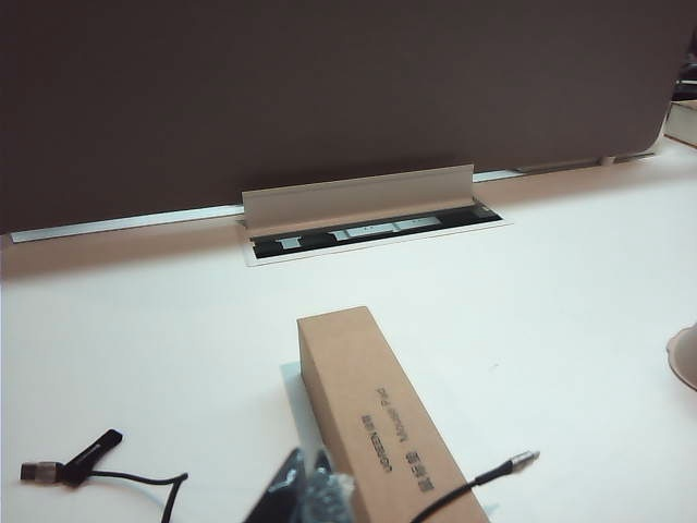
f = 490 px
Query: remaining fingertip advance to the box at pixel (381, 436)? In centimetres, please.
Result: 17.0 centimetres
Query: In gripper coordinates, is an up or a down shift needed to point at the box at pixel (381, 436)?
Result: Down
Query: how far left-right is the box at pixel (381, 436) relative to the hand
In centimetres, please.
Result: Right: 2.4 centimetres
